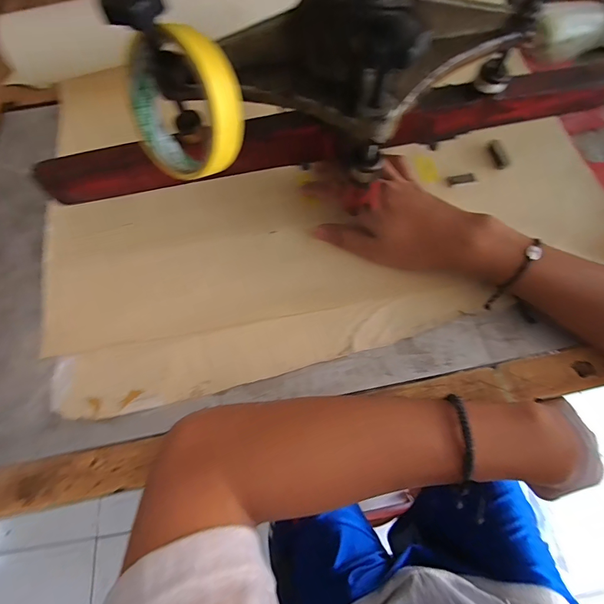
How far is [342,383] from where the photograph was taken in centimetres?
29.2

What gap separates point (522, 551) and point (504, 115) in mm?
506

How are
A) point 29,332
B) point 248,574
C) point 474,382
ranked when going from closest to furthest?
point 248,574 → point 474,382 → point 29,332

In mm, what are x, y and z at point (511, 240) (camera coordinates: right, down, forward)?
(167, -49, 273)

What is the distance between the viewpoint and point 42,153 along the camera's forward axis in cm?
40.5

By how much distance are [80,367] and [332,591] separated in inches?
15.43

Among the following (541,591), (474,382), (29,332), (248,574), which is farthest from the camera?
(541,591)

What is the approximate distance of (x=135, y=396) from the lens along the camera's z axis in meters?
0.30

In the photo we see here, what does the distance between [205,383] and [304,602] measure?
352mm

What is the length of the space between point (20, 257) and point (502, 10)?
45.1cm

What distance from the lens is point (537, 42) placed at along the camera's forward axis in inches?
15.97

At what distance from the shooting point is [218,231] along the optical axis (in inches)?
13.97

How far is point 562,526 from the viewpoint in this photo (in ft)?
3.81

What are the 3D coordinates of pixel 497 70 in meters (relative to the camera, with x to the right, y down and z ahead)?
(0.149, -0.177, 0.255)

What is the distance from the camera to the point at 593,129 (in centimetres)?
37.9

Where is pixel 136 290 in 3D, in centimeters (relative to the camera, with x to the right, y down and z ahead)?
(-15.4, -1.2, 33.8)

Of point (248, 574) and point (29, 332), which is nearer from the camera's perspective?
point (248, 574)

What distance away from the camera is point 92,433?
0.29m

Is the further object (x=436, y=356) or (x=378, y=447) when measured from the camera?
(x=436, y=356)

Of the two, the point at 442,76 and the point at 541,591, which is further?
the point at 541,591

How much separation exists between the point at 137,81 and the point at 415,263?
252mm

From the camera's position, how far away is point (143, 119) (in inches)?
9.99

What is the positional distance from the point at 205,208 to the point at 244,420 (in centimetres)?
21.9
